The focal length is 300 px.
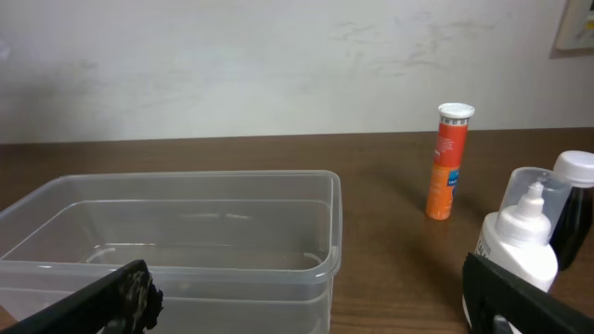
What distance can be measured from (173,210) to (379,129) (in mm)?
448

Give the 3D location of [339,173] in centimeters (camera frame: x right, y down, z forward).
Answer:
(7.3, 1.2, 49.0)

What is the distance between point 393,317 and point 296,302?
0.354ft

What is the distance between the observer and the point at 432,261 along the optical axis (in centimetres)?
31.3

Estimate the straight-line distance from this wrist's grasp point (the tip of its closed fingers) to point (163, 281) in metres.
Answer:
0.157

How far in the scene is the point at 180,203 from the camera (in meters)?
0.332

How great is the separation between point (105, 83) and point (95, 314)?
71.2 centimetres

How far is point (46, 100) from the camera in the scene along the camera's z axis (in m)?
0.678

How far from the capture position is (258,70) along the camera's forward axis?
0.596 m

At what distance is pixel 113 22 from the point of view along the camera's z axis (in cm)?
57.9

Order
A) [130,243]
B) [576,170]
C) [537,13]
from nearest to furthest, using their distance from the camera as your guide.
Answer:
1. [576,170]
2. [130,243]
3. [537,13]

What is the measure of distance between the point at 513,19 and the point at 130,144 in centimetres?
79.6

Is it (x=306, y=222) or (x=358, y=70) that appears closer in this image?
(x=306, y=222)

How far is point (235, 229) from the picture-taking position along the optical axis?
0.339m

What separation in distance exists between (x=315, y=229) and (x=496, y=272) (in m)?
0.252

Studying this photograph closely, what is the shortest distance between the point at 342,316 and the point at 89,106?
703 millimetres

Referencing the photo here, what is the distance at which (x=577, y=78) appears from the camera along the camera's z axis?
54.5cm

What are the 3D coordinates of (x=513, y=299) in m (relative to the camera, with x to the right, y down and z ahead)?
(0.050, 0.030, 0.068)

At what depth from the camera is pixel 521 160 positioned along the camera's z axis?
1.576 feet

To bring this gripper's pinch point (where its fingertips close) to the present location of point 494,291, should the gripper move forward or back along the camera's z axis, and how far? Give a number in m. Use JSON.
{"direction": "back", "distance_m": 0.021}

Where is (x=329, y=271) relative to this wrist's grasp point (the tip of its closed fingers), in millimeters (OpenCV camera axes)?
(23, 34, 101)

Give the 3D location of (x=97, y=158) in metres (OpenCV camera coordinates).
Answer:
(-0.415, -0.016, 0.631)

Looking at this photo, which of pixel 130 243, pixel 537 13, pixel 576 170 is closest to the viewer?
pixel 576 170

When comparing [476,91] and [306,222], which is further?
[476,91]

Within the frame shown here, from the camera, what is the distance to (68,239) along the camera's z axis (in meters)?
0.342

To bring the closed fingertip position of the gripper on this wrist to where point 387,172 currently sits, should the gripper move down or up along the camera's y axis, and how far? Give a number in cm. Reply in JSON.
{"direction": "up", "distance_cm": 2.5}
